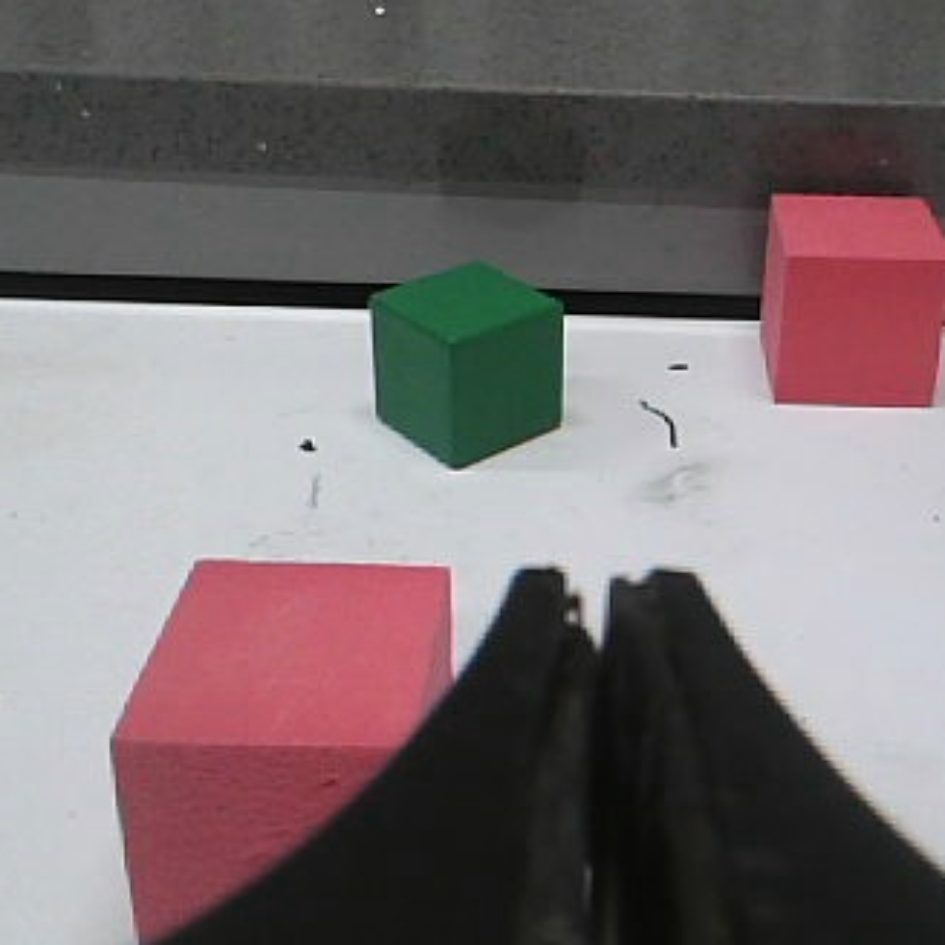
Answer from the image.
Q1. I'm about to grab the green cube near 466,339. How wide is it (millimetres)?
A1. 64 mm, roughly.

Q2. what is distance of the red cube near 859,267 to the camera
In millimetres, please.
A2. Roughly 498 mm from the viewpoint.

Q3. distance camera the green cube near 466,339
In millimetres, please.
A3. Around 458 mm.

